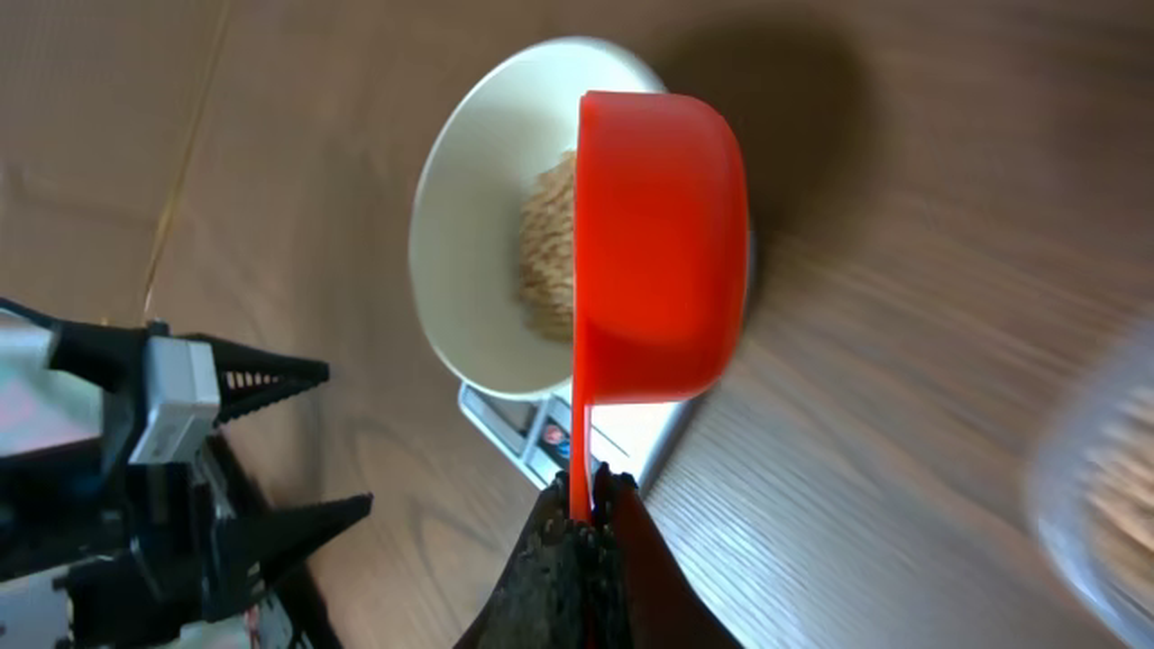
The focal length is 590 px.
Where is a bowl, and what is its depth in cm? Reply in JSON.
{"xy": [507, 136], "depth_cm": 32.6}
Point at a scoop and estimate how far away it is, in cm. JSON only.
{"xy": [659, 186], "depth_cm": 8.9}
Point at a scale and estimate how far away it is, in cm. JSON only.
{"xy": [527, 426], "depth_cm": 37.3}
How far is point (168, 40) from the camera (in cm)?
77.2
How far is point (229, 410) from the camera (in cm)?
35.1
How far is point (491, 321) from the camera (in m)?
0.333
